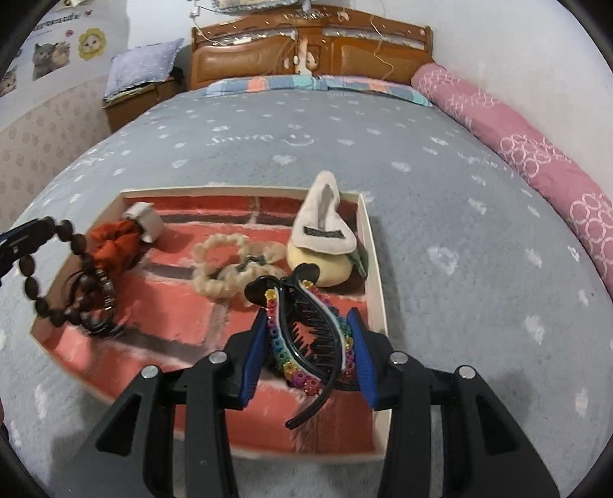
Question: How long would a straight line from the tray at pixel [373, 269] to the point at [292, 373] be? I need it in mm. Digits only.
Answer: 104

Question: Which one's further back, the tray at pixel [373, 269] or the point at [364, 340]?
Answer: tray at pixel [373, 269]

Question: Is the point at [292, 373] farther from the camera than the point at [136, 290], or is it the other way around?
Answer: point at [136, 290]

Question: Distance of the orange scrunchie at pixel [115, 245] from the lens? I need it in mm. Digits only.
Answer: 176

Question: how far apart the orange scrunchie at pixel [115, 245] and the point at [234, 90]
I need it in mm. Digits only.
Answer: 1205

